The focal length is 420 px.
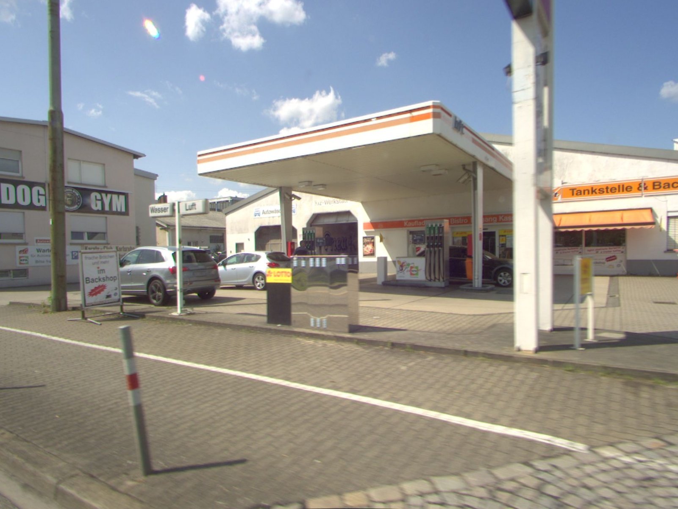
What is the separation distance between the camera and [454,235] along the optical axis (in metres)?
22.6

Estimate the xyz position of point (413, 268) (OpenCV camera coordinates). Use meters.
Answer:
(2.79, 0.52, 15.59)

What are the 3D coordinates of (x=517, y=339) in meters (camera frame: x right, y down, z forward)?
(2.64, 1.21, 6.09)

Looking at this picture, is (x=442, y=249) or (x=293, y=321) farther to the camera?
(x=442, y=249)

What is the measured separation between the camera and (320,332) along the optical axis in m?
6.80

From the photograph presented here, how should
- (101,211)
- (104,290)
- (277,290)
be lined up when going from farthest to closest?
(101,211), (104,290), (277,290)

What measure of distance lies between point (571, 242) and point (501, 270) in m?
11.4

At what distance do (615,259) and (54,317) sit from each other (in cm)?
2104

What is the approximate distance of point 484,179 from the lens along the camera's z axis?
17.6 m

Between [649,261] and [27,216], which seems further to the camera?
[27,216]

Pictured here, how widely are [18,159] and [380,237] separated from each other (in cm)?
1912

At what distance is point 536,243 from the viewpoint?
5.26 m

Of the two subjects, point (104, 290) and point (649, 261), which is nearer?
point (104, 290)

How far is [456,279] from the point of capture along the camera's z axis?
16.4 meters

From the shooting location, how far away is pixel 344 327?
7783 mm

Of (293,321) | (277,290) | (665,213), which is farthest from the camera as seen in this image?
(665,213)

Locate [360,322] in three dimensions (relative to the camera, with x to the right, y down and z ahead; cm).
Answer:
(47, 138, 880)

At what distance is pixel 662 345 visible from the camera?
5530mm

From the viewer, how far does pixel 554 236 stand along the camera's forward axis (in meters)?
6.53

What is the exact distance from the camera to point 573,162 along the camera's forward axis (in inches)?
757

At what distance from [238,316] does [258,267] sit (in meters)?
7.14

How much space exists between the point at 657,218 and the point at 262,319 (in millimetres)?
17879

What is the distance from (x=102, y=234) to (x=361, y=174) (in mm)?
16974
